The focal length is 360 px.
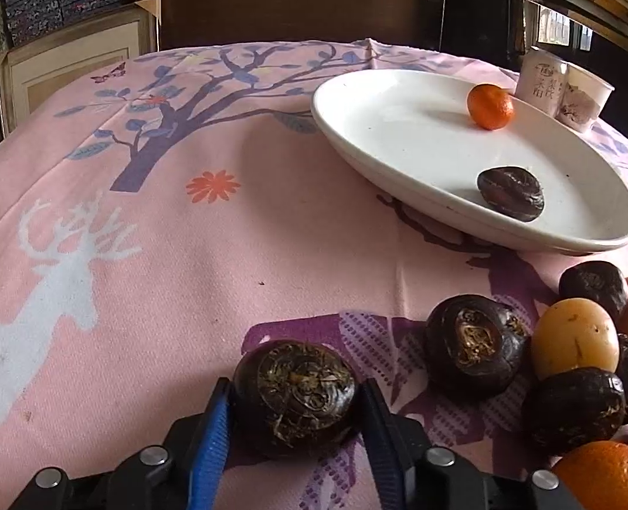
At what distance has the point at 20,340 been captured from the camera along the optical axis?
4.91 inches

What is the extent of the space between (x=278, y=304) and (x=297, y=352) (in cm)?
4.4

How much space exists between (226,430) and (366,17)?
1182 mm

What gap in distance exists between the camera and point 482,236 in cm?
16.4

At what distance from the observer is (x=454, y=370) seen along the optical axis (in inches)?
4.56

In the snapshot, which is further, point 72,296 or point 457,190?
point 457,190

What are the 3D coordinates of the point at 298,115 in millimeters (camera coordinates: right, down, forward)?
(-12, -120, 292)

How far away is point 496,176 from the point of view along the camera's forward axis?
184 mm

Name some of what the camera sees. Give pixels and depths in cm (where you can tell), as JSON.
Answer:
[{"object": "dark water chestnut", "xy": [294, 395]}, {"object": "yellow fruit", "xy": [575, 338], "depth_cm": 10.9}, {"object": "small orange", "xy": [489, 106], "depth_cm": 27.6}, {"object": "white oval plate", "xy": [389, 149], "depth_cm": 24.4}]

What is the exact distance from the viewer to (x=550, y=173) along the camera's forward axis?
0.828ft

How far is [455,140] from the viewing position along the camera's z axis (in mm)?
267

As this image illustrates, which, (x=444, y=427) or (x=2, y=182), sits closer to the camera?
(x=444, y=427)

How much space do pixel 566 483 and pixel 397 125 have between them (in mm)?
266

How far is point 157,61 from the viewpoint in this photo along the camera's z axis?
1.450 feet

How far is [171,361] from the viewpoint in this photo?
0.423ft

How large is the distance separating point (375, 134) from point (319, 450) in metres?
0.224

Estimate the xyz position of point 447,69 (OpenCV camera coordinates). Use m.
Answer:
(0.199, -0.282, 0.464)

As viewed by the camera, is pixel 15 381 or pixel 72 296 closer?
pixel 15 381
